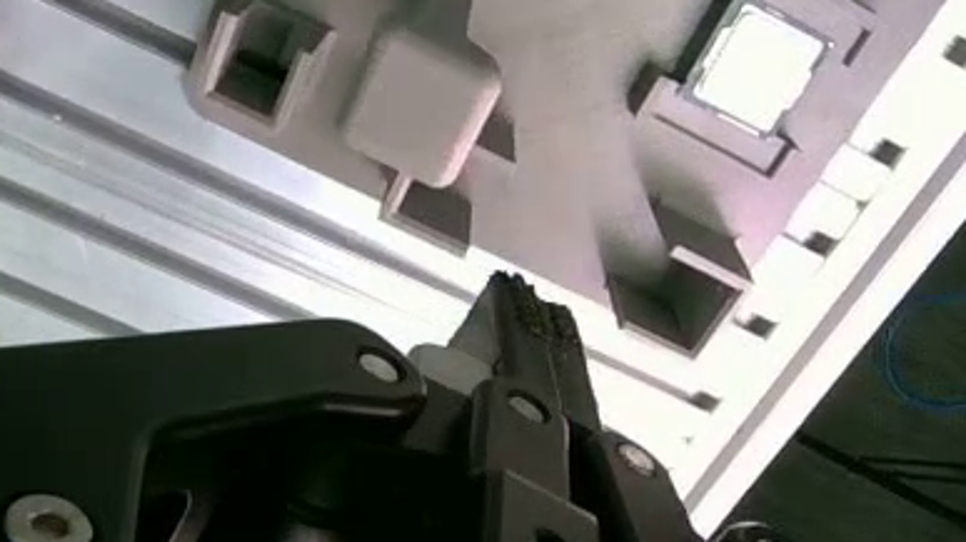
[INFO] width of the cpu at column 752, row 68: 4 cm
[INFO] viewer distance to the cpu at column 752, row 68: 32 cm
